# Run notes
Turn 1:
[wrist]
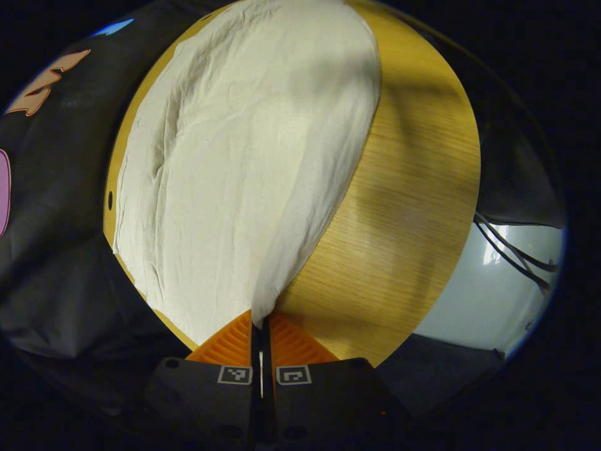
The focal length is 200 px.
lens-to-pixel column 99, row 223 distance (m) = 0.36
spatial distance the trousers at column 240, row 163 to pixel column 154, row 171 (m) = 0.15
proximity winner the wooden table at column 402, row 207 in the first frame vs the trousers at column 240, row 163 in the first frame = wooden table
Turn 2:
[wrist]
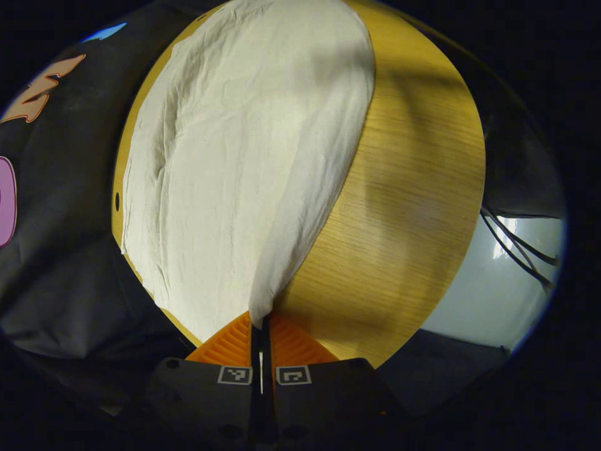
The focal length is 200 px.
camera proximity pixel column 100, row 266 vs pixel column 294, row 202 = pixel column 294, row 202
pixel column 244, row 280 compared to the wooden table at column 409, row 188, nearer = wooden table at column 409, row 188
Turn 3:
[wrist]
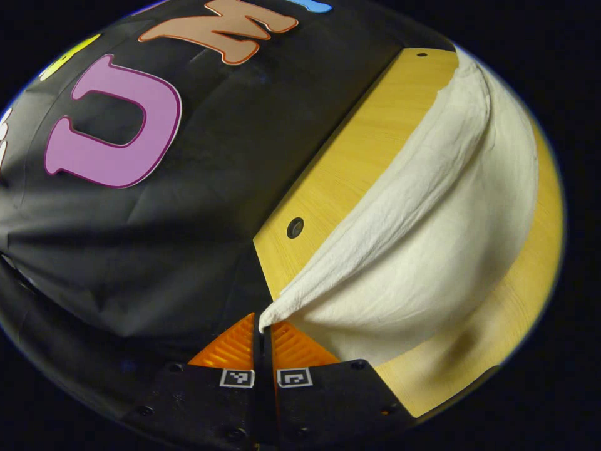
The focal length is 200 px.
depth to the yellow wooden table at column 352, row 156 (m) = 0.43
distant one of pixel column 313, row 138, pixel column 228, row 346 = pixel column 313, row 138
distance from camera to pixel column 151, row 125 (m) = 0.25
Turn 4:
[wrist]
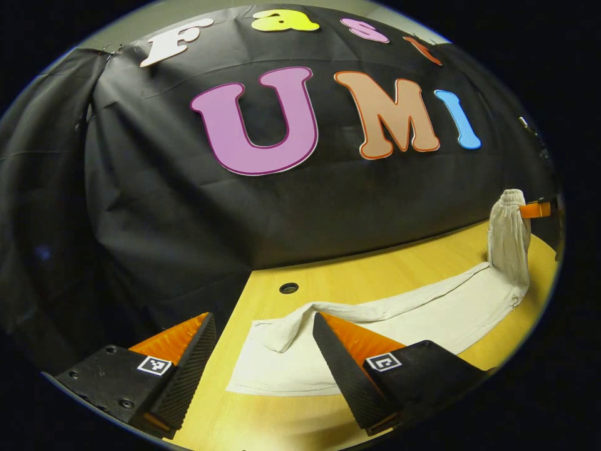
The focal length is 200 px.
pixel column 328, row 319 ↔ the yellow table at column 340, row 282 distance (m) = 0.40
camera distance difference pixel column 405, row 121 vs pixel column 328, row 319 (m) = 0.33
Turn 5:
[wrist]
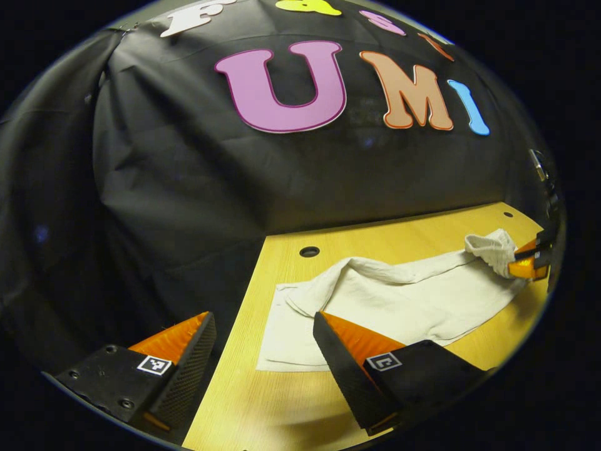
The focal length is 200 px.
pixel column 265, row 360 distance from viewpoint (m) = 0.22
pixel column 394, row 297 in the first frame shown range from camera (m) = 0.10
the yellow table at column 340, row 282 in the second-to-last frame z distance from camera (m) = 0.51
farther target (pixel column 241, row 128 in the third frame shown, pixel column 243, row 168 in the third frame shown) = pixel column 243, row 168 in the third frame shown
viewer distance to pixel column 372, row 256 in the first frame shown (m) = 0.11
